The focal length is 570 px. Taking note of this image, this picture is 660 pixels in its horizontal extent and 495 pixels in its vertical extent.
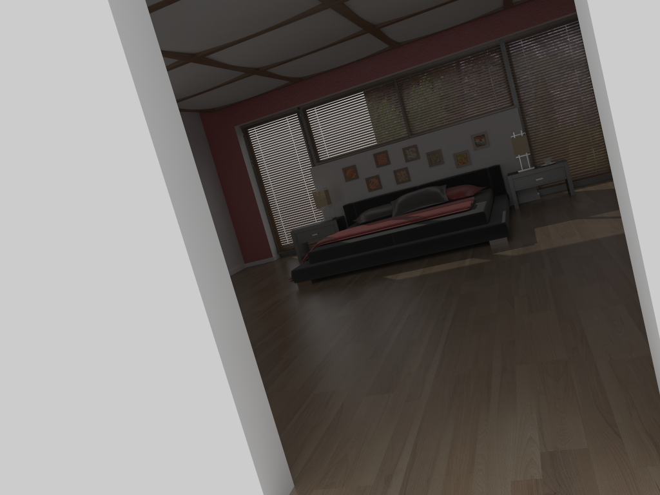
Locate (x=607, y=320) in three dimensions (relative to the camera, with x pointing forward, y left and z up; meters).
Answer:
(2.73, -1.33, -0.35)

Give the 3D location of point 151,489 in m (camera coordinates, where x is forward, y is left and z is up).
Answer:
(1.96, 0.61, -0.83)

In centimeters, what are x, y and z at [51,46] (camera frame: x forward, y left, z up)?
(173, 84, 61)

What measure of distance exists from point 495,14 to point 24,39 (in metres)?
6.59

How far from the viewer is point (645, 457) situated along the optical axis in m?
1.64

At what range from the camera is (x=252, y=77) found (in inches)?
267

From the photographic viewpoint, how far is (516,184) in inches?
275

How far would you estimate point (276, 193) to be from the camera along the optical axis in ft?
28.6

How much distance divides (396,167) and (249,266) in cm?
278

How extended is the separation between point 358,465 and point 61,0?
5.86 feet

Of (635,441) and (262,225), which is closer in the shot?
(635,441)

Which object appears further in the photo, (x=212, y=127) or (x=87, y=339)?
(x=212, y=127)

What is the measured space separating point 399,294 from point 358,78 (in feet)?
14.2

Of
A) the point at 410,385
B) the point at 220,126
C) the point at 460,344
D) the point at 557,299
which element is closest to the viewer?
the point at 410,385

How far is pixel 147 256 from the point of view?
5.83ft

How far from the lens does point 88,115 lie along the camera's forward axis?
5.70 ft

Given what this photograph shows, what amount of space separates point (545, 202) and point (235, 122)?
451 centimetres

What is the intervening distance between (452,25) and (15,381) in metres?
6.31

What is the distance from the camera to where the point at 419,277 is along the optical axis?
478 centimetres

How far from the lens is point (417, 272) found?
16.3ft

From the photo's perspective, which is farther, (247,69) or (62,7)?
(247,69)

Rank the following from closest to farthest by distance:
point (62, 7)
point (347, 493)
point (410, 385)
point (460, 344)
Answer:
point (62, 7) < point (347, 493) < point (410, 385) < point (460, 344)

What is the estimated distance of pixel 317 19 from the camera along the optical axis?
5041 mm
